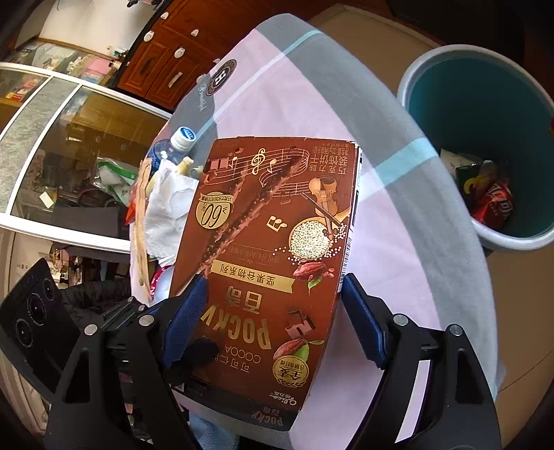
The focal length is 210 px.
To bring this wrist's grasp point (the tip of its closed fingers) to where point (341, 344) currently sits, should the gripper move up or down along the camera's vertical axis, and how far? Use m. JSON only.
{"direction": "down", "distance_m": 0.040}

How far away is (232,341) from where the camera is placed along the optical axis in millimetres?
105

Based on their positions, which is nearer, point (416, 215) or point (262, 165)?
point (416, 215)

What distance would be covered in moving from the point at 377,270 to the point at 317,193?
0.056m

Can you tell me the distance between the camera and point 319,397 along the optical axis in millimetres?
111

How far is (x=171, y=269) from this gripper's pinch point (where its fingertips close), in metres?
0.145

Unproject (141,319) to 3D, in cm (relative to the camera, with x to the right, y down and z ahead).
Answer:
(-5.5, 4.0, 6.9)

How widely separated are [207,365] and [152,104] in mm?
1434

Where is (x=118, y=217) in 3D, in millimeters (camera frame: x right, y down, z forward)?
(-1116, -37, 1236)

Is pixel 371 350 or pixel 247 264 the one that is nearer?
pixel 371 350

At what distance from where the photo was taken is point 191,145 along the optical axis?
264 mm

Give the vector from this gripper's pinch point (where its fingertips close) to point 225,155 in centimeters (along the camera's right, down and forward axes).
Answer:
(-3.5, -8.4, 1.1)

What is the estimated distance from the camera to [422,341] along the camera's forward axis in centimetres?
6.1

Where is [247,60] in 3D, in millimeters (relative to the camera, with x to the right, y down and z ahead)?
(-41, -253, 260)

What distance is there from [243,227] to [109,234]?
4.803 ft

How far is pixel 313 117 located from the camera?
0.158m

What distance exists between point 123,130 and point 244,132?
1043 mm

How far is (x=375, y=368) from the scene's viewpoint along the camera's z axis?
95 mm

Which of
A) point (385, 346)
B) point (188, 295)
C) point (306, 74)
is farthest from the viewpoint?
point (306, 74)

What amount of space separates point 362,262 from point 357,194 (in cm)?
4.0

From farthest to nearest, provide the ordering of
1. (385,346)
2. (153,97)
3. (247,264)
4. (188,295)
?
(153,97) → (247,264) → (188,295) → (385,346)

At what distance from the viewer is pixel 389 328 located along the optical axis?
0.227ft

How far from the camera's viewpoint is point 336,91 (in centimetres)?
14.7

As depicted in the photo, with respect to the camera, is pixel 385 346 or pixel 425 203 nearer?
pixel 385 346

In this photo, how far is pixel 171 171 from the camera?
0.182m

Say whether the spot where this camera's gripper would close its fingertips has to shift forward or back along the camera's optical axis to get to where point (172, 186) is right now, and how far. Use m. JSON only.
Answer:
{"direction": "forward", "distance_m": 0.051}

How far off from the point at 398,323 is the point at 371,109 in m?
0.135
